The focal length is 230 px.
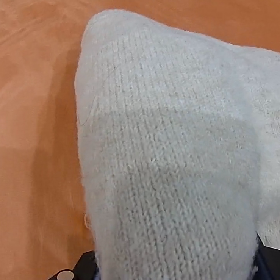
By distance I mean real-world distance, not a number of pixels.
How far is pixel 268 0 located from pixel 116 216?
0.527 m

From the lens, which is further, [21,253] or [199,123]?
[21,253]

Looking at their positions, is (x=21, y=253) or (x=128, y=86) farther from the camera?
(x=21, y=253)

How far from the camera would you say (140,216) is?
84mm

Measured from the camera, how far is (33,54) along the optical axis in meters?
0.228

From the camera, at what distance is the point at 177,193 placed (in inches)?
3.37

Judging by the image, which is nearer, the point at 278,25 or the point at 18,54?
the point at 18,54

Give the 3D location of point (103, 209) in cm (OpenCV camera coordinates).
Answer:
(-1.5, 2.7, 9.1)

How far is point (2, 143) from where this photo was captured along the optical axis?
0.175m

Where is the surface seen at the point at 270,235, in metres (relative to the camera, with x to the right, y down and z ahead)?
(0.087, 0.064, 0.130)

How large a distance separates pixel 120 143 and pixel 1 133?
13.9 cm

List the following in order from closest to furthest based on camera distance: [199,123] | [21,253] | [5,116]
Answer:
[199,123], [21,253], [5,116]

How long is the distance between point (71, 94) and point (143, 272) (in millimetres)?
170

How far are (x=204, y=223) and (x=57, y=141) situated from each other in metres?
0.139

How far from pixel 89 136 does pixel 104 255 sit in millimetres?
55

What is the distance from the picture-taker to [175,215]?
82 mm

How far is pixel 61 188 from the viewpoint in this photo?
0.535 feet

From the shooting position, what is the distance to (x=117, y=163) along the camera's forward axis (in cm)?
9.6

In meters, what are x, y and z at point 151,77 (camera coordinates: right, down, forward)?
(0.005, -0.031, 0.114)

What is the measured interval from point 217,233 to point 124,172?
0.142 ft

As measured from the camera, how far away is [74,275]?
7.7 cm

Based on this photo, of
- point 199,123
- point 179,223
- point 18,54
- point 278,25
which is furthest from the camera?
point 278,25

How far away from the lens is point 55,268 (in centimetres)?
13.2
